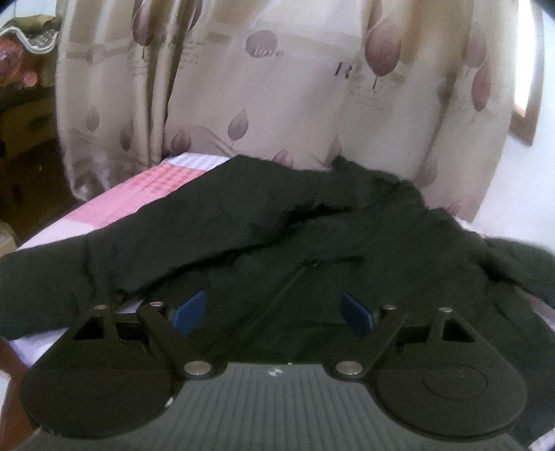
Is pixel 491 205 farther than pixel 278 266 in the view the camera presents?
Yes

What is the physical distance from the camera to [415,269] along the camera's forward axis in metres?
0.329

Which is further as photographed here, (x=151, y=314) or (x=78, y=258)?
(x=78, y=258)

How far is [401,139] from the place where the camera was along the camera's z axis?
21.96 inches

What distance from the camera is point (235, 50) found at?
0.513 m

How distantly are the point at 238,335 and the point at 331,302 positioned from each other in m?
0.095

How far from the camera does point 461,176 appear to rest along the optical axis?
54.7cm

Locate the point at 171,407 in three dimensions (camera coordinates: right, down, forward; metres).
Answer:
(-0.023, 0.040, 0.045)

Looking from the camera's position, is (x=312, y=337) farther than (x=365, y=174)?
No

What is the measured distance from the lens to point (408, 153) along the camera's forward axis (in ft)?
1.879

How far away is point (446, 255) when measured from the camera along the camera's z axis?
1.156 feet

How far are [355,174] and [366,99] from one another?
17.6cm

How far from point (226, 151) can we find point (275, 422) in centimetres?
69.7

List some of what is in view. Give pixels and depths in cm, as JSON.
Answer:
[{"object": "jacket", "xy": [278, 243], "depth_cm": 31.7}, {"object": "bed", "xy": [152, 187], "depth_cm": 45.0}]

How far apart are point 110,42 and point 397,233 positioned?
943mm

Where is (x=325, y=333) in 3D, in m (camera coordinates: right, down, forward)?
(0.044, 0.088, 0.207)

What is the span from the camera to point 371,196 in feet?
1.655

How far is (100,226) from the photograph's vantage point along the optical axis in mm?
312
